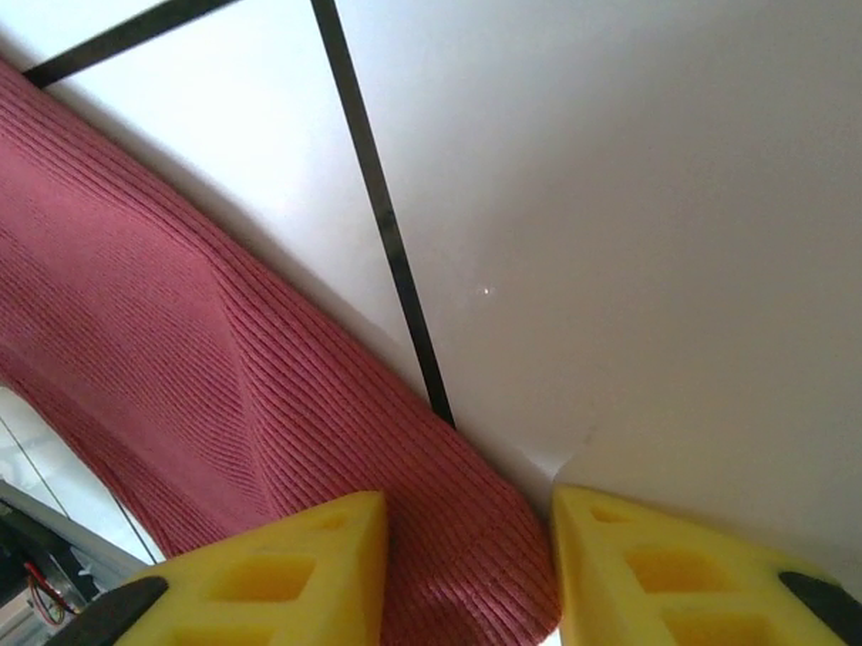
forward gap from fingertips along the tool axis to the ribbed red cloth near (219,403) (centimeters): 4.7
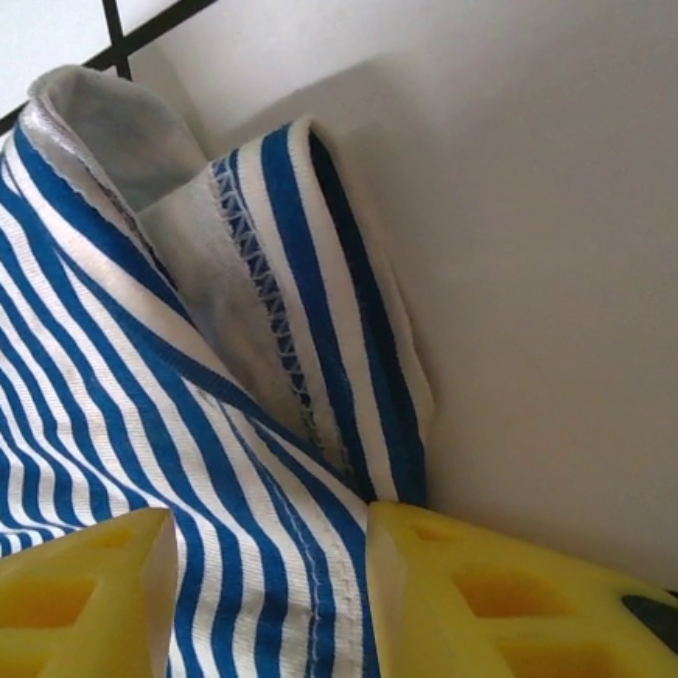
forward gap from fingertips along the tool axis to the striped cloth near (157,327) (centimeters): 1.4
